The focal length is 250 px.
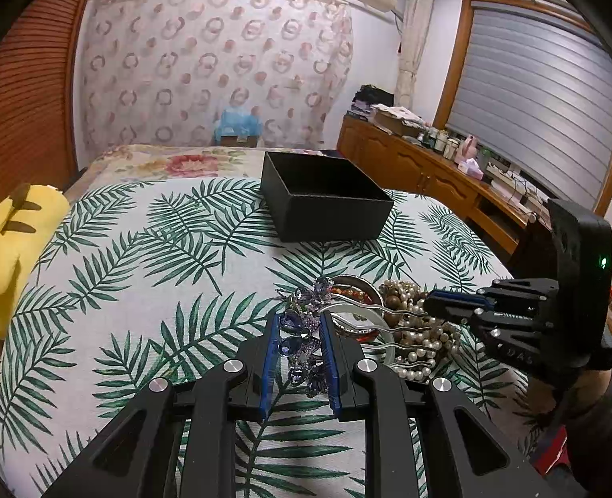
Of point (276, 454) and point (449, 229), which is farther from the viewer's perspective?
point (449, 229)

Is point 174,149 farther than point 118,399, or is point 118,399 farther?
point 174,149

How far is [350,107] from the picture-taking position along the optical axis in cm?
208.0

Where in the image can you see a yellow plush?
(11, 240)

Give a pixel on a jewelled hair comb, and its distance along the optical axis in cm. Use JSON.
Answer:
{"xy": [300, 345], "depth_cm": 12.1}

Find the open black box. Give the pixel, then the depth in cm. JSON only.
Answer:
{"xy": [324, 200], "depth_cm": 23.6}

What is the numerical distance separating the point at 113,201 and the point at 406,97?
2276 millimetres

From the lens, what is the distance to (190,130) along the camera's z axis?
1700 millimetres

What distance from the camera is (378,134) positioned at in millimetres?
1754

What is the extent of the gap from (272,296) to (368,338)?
0.281 feet

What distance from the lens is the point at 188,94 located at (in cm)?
150.6

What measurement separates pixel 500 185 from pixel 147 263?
1.825 meters

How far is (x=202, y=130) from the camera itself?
1.751m

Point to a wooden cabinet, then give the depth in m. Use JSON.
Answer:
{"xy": [441, 176], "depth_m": 1.293}

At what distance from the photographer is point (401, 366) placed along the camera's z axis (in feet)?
0.530

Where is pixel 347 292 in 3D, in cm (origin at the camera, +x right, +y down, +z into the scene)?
(3.7, 3.8, 21.3)

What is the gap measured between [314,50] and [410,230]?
206.6 cm

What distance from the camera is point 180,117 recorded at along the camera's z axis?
5.230 ft

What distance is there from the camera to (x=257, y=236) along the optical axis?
0.843 feet

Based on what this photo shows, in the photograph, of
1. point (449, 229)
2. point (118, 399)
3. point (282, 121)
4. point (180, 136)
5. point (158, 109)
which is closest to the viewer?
point (118, 399)

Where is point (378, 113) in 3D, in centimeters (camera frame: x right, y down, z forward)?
(57.9, -108.3, 170.4)
